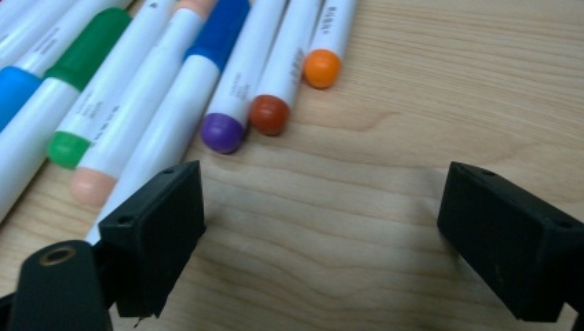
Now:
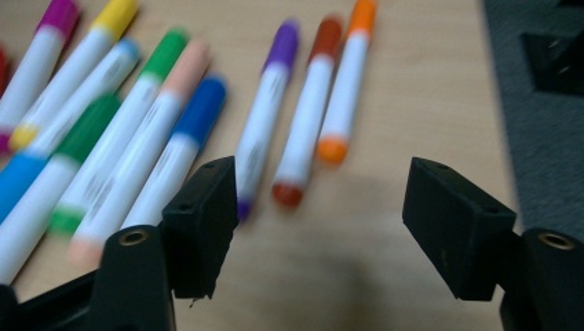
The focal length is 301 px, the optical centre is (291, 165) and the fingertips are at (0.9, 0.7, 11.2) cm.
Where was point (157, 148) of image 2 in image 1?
[171, 72]
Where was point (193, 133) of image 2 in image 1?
[211, 55]
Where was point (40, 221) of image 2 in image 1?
[38, 146]
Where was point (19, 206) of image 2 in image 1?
[10, 130]
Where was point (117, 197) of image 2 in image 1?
[126, 127]
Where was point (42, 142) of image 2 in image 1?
[36, 55]
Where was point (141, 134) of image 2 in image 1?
[153, 57]
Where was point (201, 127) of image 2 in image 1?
[220, 48]
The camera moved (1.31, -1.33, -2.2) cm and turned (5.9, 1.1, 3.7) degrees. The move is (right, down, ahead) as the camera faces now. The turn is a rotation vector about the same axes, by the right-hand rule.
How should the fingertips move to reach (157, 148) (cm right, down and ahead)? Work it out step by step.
Match in image 1: (171, 72)
Lens distortion: small
Corrected for the turn = (171, 72) rotated by (-5.9, -1.1, -3.7) degrees = (163, 112)
Disparity in y = 112 - 148 = -36 px
Pixels from centre = 112 - 165 = -53 px
Depth = (focal length · move down - pixels from centre · move ahead) / disparity = (301 · (-1.33) - (-53) · (-2.2)) / (-36) = (-400.33 - 116.6) / (-36) = -516.93 / (-36) = 14.4 cm
Right of the camera = (x - centre x) · depth / focal length = (157 - 291) · 14.4 / 301 = -6.4 cm
Down from the camera = (y - centre y) · depth / focal length = (148 - 165) · 14.4 / 301 = -0.8 cm
From the fingertips = (right, down, depth) - fingertips = (-6.4, -0.8, 14.4) - (0.9, 0.7, 11.2) = (-7.3, -1.5, 3.2) cm
Would the fingertips close on that exact spot? no
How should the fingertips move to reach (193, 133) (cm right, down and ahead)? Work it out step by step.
Match in image 1: (211, 55)
Lens distortion: small
Corrected for the turn = (211, 55) rotated by (-5.9, -1.1, -3.7) degrees = (202, 94)
Disparity in y = 94 - 133 = -39 px
Pixels from centre = 94 - 165 = -71 px
Depth = (focal length · move down - pixels from centre · move ahead) / disparity = (301 · (-1.33) - (-71) · (-2.2)) / (-39) = (-400.33 - 156.2) / (-39) = -556.53 / (-39) = 14.3 cm
Right of the camera = (x - centre x) · depth / focal length = (193 - 291) · 14.3 / 301 = -4.7 cm
Down from the camera = (y - centre y) · depth / focal length = (133 - 165) · 14.3 / 301 = -1.5 cm
From the fingertips = (right, down, depth) - fingertips = (-4.7, -1.5, 14.3) - (0.9, 0.7, 11.2) = (-5.6, -2.2, 3.1) cm
Would the fingertips close on that exact spot? no
